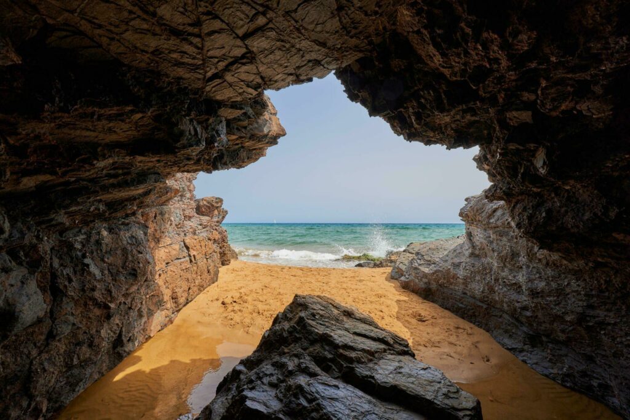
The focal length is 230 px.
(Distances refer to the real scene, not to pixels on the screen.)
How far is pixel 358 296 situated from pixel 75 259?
777 cm

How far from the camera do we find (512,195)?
14.7ft

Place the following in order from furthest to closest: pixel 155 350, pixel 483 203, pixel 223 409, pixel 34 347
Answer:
pixel 483 203, pixel 155 350, pixel 34 347, pixel 223 409

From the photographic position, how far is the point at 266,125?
4.92m

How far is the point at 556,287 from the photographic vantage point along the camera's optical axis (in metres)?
4.96

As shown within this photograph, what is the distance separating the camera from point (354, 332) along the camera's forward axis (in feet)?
13.5

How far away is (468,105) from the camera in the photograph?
11.5 ft

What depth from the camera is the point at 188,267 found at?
26.8ft

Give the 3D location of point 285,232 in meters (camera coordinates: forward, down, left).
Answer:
(44.72, 4.22, 5.68)

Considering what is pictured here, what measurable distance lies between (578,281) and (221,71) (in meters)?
7.33

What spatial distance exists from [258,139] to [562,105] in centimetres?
495

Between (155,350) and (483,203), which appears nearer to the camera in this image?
(155,350)

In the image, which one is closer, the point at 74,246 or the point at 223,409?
the point at 223,409

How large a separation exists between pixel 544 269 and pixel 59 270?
31.5 ft

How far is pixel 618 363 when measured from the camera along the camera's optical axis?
4062 millimetres

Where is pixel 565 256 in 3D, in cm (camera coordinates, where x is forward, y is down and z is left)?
(441, 87, -470)

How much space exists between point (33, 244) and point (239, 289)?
20.7 feet

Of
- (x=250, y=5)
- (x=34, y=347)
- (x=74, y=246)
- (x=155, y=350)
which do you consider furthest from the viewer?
(x=155, y=350)

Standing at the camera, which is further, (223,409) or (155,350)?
(155,350)

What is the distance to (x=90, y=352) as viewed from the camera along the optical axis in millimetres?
4605

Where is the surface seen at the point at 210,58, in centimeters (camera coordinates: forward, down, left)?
(270, -174, 120)

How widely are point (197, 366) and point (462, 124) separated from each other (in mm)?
7485

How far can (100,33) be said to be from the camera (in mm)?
2180
